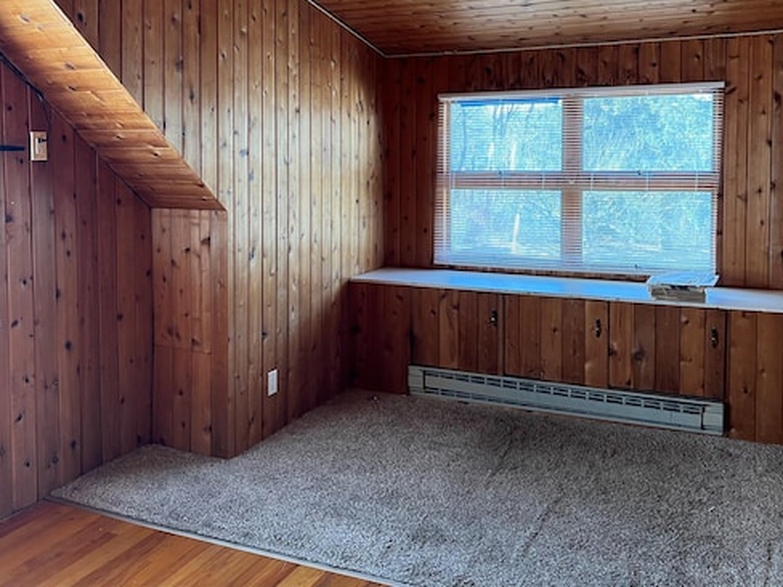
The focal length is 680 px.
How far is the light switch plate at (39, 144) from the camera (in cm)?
285.0
